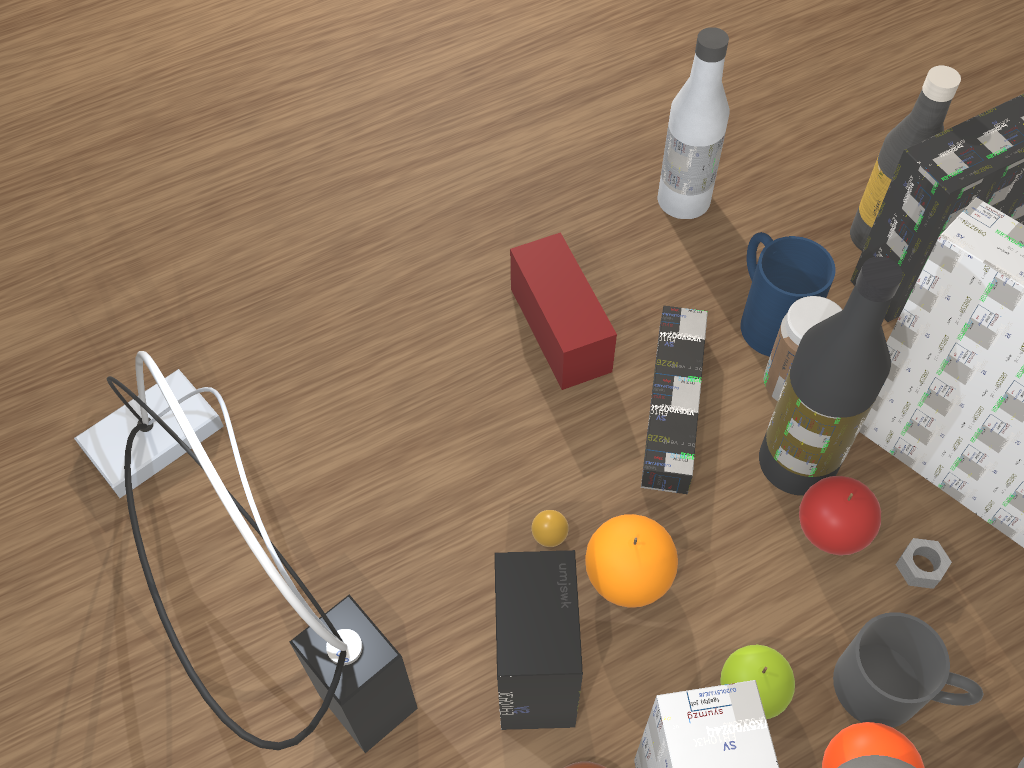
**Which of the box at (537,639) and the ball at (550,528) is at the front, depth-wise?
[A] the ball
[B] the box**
B

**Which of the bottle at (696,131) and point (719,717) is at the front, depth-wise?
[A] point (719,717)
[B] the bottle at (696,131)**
A

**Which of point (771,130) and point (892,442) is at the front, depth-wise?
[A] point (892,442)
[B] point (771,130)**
A

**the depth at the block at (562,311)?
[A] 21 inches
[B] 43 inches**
B

